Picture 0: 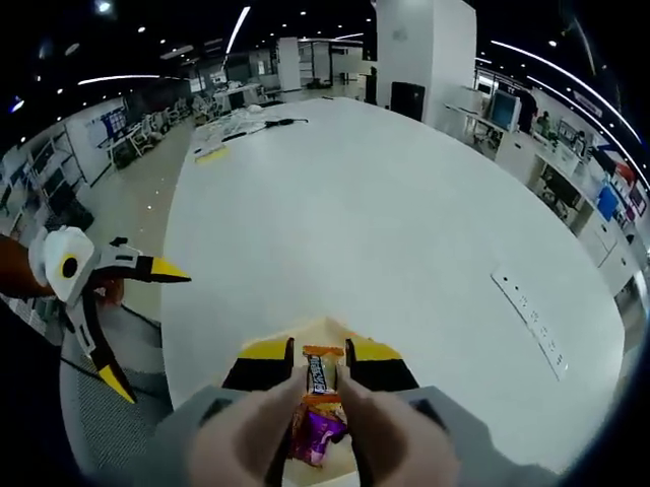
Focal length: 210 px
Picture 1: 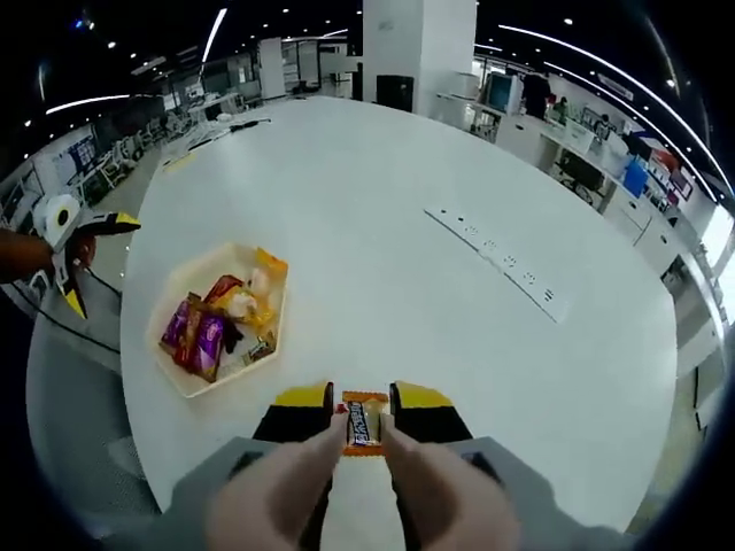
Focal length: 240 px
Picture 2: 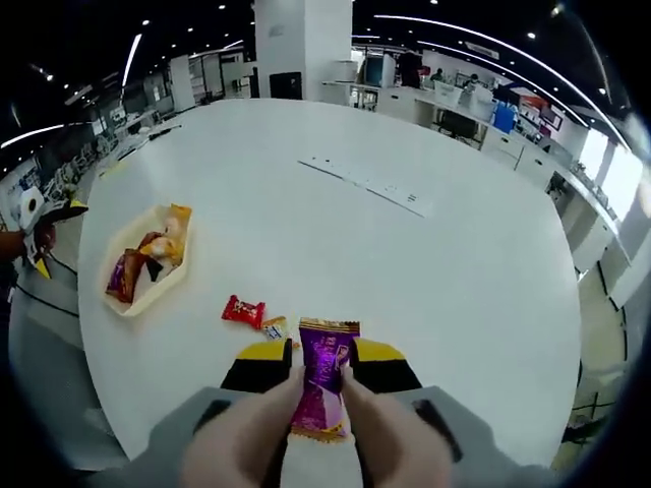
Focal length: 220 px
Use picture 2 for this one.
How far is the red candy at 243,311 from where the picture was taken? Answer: Roughly 0.7ft from the viewpoint.
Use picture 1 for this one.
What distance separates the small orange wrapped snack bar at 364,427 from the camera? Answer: Roughly 0.3ft.
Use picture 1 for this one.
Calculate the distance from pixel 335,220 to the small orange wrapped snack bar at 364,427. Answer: Just about 1.1ft.
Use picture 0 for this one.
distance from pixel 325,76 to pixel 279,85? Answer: Best guess: 4.6ft.
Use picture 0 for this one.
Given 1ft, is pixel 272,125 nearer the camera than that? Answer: no
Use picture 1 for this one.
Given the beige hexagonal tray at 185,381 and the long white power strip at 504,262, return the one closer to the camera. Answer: Closer: the beige hexagonal tray
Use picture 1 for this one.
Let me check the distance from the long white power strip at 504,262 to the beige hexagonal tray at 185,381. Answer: 1.5ft
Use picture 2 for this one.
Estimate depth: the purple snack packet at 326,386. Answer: Approximately 0.3ft.
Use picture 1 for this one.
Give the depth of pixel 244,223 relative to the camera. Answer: It's roughly 1.3ft from the lens.
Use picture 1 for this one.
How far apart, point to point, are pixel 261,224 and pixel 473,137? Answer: About 2.8ft, straight-line.
